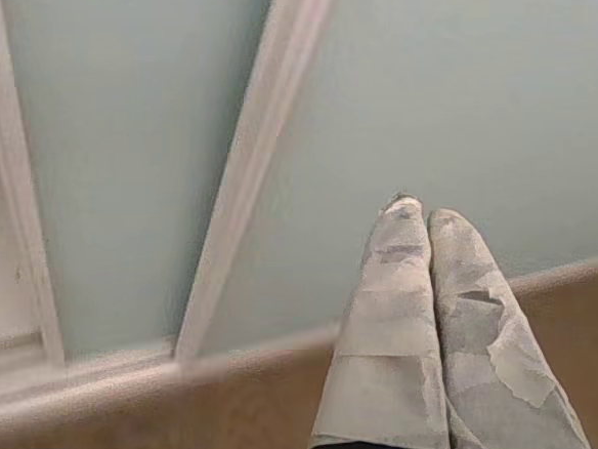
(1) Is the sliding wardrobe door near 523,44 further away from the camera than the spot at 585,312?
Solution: No.
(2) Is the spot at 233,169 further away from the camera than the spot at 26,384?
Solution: No.
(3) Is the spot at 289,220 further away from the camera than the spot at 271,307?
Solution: No.
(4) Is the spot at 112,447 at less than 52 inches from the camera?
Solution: Yes.
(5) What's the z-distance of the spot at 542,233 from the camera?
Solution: Close to 41.6 inches.
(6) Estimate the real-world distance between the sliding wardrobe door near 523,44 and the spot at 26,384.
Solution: Somewhere around 29.8 inches.
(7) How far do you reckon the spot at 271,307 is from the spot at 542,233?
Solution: About 18.9 inches.
